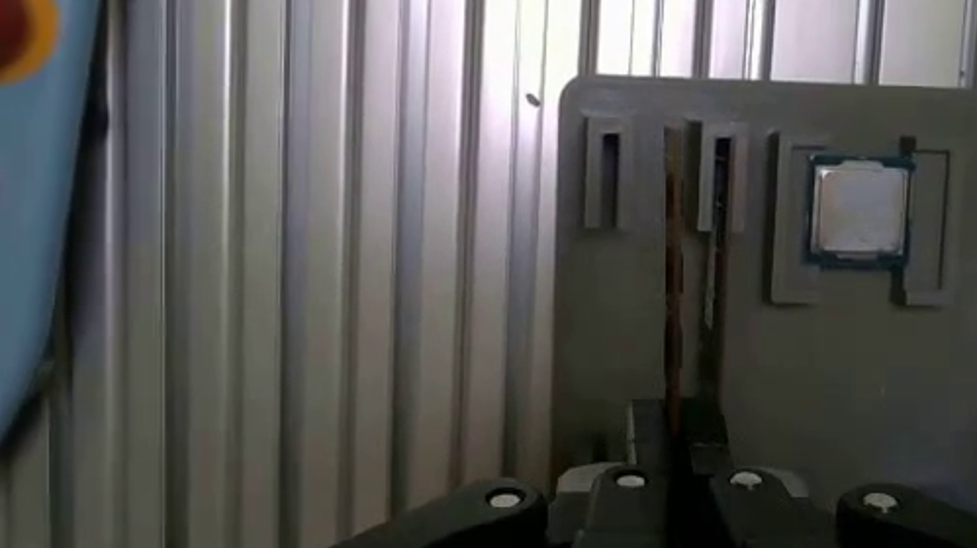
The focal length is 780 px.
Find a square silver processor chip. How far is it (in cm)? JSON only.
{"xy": [860, 208], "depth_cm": 25.9}
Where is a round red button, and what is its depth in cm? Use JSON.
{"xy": [2, 8], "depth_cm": 21.3}
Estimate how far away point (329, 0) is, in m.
0.261
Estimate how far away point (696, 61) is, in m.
0.269
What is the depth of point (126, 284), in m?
0.266
